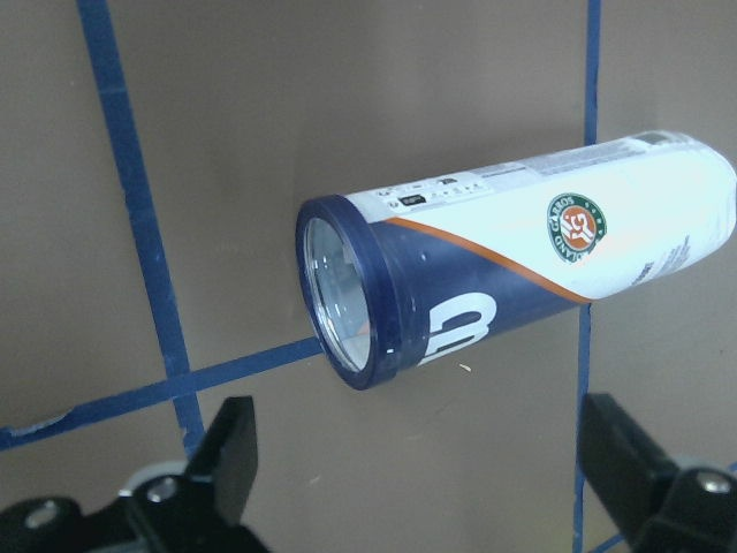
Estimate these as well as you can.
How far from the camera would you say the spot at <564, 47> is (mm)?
286mm.
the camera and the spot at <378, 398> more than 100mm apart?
Yes.
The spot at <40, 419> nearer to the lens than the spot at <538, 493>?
Yes.
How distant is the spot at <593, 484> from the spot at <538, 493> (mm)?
255mm.
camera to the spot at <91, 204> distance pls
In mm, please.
205mm.
